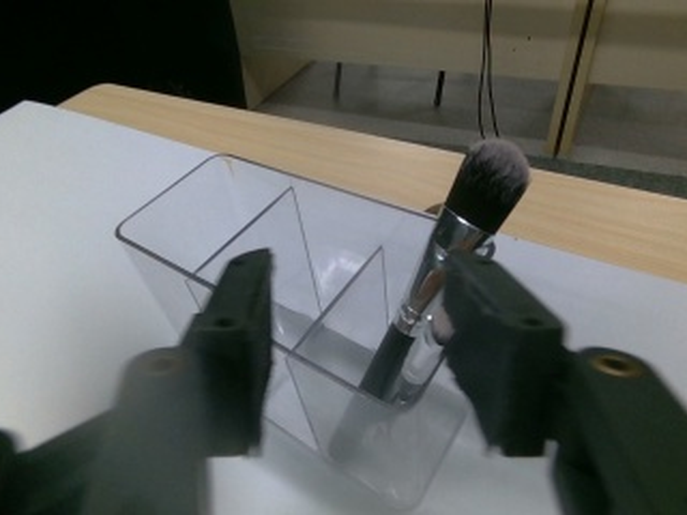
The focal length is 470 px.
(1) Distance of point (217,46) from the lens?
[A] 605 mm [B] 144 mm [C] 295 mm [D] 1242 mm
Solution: D
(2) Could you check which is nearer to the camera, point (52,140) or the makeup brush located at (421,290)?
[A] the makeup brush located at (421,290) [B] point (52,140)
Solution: A
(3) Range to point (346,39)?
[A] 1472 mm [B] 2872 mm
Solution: A
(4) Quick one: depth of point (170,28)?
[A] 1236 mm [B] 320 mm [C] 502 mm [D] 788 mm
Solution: A
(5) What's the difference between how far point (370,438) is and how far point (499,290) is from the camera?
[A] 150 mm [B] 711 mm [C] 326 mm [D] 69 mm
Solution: D
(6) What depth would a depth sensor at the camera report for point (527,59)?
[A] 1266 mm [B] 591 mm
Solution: A
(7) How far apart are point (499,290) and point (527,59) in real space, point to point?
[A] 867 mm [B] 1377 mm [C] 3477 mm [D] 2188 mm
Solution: B
